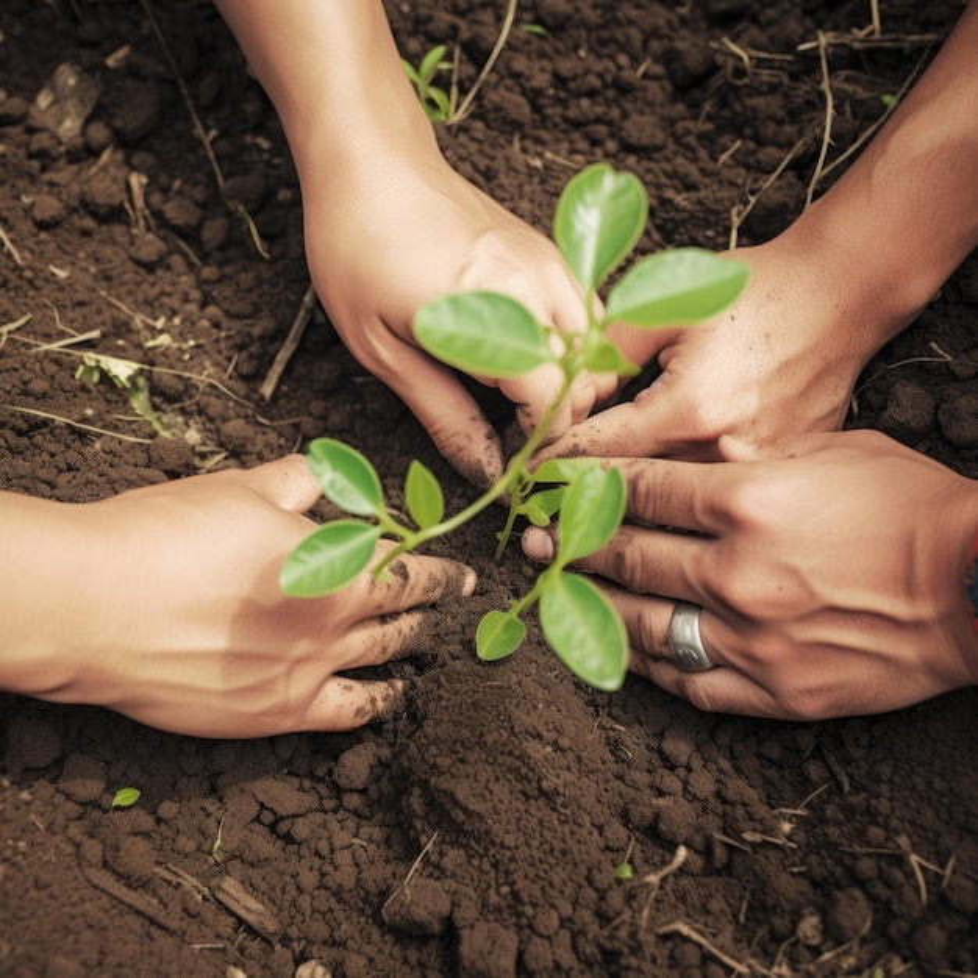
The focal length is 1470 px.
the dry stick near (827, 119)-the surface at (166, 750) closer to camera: surface at (166, 750)
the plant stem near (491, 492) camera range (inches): 16.5
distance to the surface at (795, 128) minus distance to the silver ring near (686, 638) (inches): 4.5
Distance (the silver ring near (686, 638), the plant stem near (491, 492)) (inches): 4.5
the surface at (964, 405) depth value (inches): 21.0
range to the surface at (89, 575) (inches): 18.1
